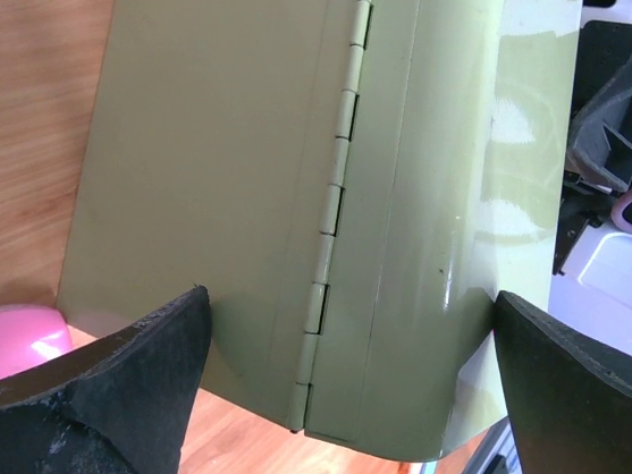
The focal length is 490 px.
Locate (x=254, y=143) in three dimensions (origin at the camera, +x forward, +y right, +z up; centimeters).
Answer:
(14.9, -1.8, 2.8)

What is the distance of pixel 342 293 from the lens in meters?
0.12

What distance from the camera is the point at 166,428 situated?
113 mm

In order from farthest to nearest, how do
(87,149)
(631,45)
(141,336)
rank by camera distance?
(631,45) > (87,149) > (141,336)

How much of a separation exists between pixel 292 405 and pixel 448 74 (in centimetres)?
9.2

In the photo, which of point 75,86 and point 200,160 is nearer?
point 200,160

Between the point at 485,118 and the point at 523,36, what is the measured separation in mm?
39

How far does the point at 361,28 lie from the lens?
127 mm

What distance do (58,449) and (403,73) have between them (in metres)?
0.10

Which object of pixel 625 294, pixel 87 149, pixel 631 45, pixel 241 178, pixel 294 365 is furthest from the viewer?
pixel 625 294

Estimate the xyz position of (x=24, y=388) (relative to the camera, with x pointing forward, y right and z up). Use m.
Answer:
(0.079, -0.045, -0.023)

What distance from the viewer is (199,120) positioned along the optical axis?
17.0cm

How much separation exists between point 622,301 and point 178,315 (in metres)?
0.38

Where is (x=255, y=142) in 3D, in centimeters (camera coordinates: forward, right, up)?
(14.9, -1.8, 2.8)

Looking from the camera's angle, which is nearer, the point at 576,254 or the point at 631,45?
the point at 631,45

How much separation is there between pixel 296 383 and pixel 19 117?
0.616 ft

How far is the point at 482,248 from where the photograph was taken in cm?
12.6

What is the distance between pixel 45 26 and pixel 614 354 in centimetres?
26.1

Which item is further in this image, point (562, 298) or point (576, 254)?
point (562, 298)

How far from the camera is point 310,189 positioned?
0.13m

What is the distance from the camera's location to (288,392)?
0.419ft

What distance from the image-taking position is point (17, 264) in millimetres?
232

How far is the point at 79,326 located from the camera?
8.86 inches
